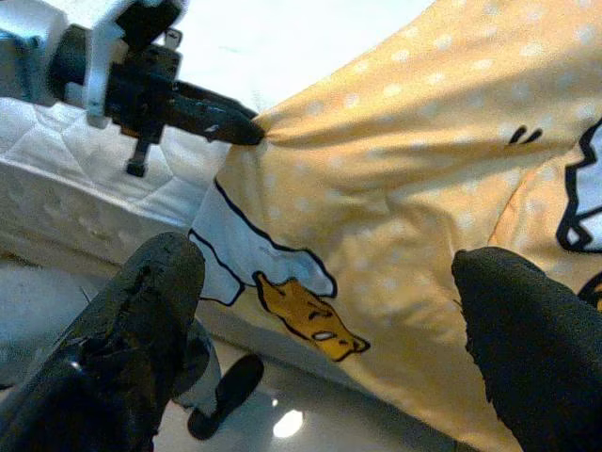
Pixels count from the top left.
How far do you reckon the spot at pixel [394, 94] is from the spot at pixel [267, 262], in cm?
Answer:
~17.6 centimetres.
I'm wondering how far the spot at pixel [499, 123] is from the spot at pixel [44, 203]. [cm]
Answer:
~58.5 centimetres.
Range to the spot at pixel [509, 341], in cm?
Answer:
~7.9 centimetres.
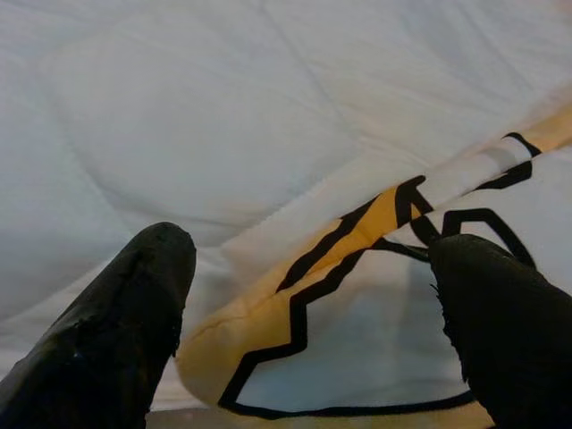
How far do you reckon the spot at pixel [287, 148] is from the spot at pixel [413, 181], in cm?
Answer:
~5.6 centimetres.
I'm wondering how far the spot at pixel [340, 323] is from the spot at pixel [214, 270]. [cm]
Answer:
~5.5 centimetres.
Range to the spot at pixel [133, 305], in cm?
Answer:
~6.8 centimetres.
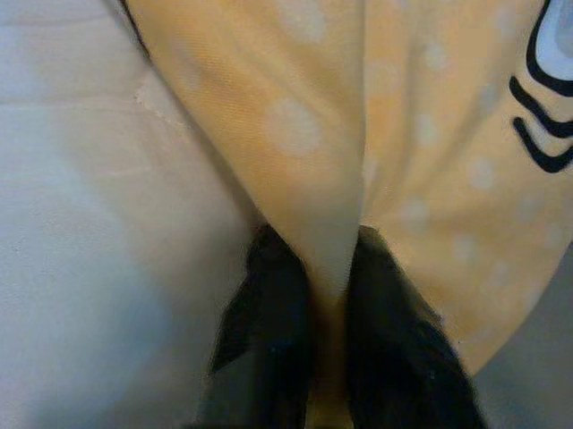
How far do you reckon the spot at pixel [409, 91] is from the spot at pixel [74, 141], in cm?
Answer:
~8.6 centimetres.
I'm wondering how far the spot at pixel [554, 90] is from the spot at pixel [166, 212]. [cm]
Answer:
~14.1 centimetres.
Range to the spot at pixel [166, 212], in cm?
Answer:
~8.4 centimetres.
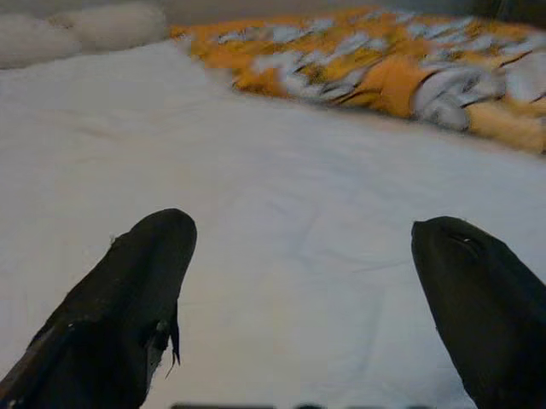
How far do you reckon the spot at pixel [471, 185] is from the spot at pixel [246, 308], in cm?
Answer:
~33.0 centimetres.
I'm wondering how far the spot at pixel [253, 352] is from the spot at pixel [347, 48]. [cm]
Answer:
~85.2 centimetres.
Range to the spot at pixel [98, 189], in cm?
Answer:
~46.4 centimetres.
